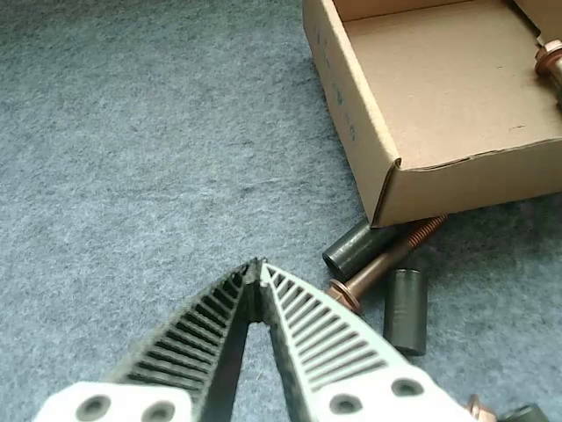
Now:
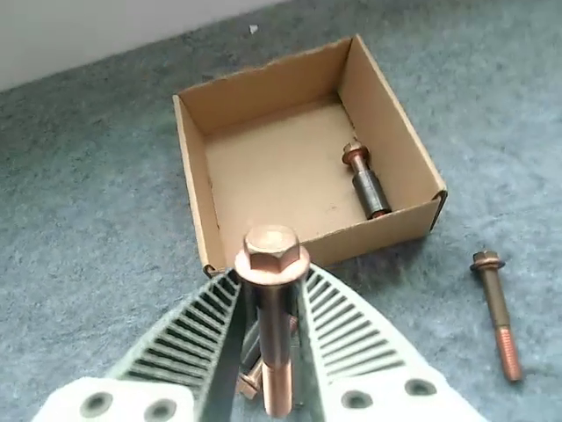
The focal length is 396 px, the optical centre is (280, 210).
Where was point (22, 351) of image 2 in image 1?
[84, 197]
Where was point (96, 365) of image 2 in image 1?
[158, 230]
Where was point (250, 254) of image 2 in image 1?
moved
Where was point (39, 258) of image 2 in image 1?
[124, 109]
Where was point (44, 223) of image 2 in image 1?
[137, 75]
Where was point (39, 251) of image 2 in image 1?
[124, 102]
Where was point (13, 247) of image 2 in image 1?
[100, 93]
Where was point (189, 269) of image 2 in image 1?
[287, 152]
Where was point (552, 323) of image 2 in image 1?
out of view
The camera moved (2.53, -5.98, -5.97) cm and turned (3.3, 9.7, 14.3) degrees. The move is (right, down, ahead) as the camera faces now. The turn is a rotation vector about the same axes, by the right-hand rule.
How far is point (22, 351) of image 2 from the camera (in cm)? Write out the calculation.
Same point in image 1: (84, 197)
Lens distortion: small
With the camera's turn undone = (84, 197) rotated by (-3.3, -9.7, -14.3) degrees = (-2, 283)
Shift in y = 283 − 351 = -68 px
Pixels from centre = 283 − 210 = 73 px
Depth = (focal length × move down − pixels from centre × move ahead) / shift = (396 × (-5.98) − 73 × (-5.97)) / (-68) = (-2368.08 − (-435.81)) / (-68) = -1932.27 / (-68) = 28.4 cm
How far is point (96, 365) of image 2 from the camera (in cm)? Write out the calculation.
Same point in image 1: (158, 230)
Lens distortion: small
With the camera's turn undone = (158, 230) rotated by (-3.3, -9.7, -14.3) degrees = (92, 296)
Shift in y = 296 − 365 = -69 px
Pixels from centre = 296 − 210 = 86 px
Depth = (focal length × move down − pixels from centre × move ahead) / shift = (396 × (-5.98) − 86 × (-5.97)) / (-69) = (-2368.08 − (-513.42)) / (-69) = -1854.66 / (-69) = 26.9 cm
